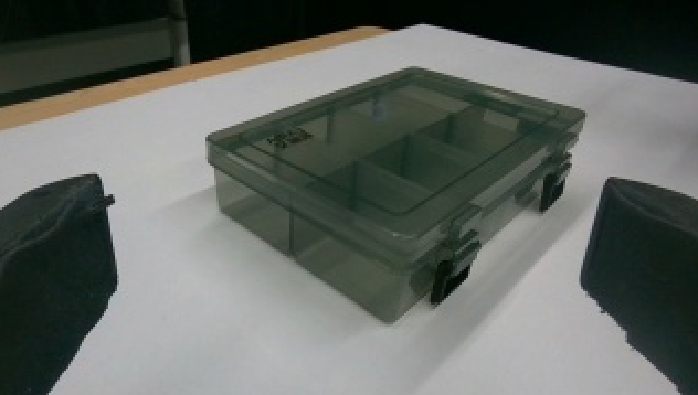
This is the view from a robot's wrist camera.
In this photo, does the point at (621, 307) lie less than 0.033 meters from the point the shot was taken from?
no

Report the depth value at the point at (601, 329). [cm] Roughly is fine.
The point at (601, 329) sits about 22 centimeters away.

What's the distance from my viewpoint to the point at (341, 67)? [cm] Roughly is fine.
Looks like 53 centimeters.

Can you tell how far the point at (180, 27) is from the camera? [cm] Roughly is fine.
It's about 183 centimeters away.

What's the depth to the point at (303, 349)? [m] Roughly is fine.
It's roughly 0.19 meters from the lens.

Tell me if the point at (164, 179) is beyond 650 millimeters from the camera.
no

